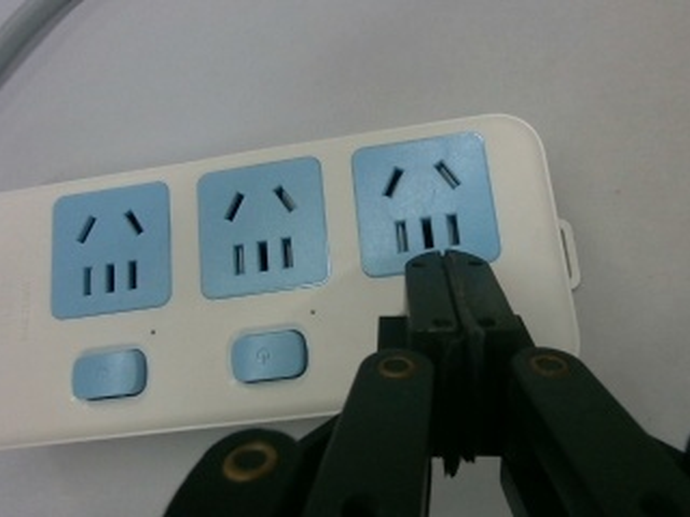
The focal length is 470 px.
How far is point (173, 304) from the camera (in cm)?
12.0
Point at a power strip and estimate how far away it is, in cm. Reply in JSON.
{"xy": [171, 294], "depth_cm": 12.0}
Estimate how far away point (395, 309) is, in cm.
11.2
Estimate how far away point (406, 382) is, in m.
0.07
